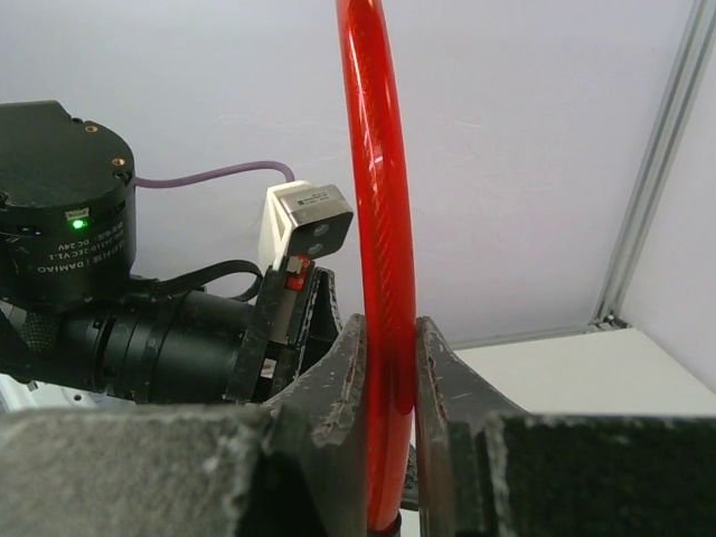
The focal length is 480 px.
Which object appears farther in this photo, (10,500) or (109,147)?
(109,147)

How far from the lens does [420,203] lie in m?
0.69

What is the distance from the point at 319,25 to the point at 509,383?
52.9 cm

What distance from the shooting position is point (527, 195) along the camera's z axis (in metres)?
0.72

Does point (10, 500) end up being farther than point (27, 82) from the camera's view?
No

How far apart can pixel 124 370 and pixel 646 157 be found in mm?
795

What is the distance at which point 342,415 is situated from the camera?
77 mm

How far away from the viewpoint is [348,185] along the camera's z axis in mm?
655

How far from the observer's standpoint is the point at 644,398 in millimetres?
653

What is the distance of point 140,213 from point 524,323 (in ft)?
2.10

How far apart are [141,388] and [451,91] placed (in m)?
0.54

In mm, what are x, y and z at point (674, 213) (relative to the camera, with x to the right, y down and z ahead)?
(498, -87, 717)

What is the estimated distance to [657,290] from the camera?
0.76 metres

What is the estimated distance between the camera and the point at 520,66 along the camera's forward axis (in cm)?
62.3

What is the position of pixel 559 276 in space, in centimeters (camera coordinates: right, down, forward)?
(35.4, 1.5, 81.7)

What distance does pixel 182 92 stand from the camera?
55.9cm
